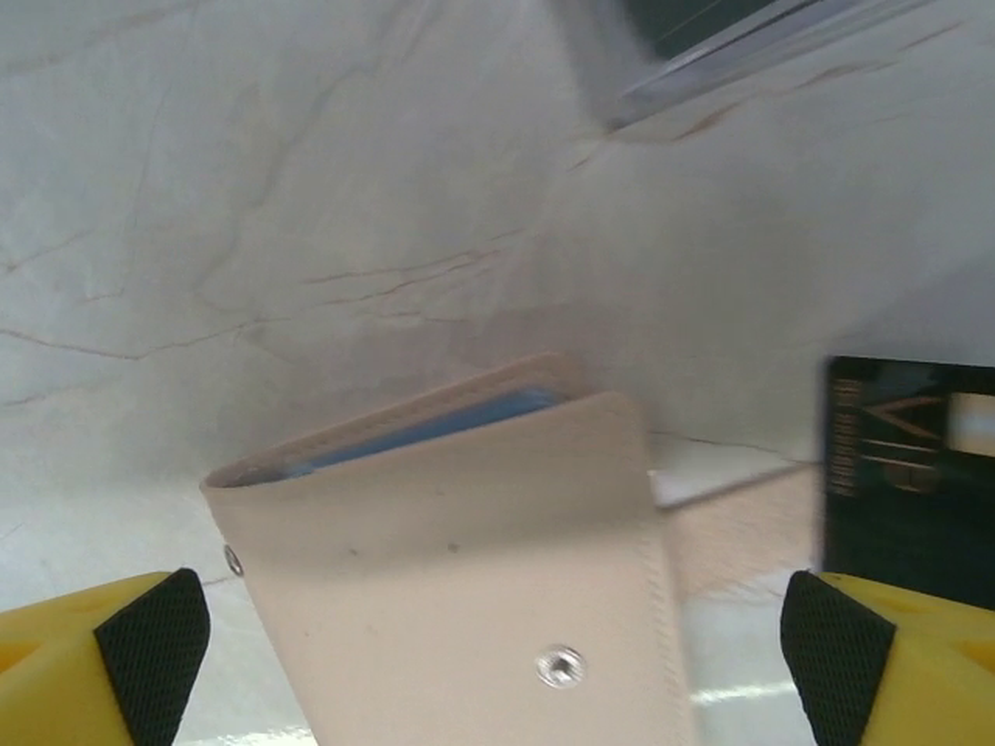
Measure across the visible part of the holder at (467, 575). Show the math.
Actual size ≈ 7.9 cm
Opposite edges: (259, 613), (663, 542)
Size in pixels = √((663 − 259)² + (613 − 542)²) = 410 px
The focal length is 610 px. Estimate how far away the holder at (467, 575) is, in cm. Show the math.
Depth = focal length × actual size ÷ size in pixels = 610 × 7.9 ÷ 410 = 11.8 cm
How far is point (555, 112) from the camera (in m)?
0.10
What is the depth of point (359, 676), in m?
0.12
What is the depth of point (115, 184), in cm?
10.5
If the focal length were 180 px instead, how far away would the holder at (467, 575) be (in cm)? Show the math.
Depth = focal length × actual size ÷ size in pixels = 180 × 7.9 ÷ 410 = 3.5 cm
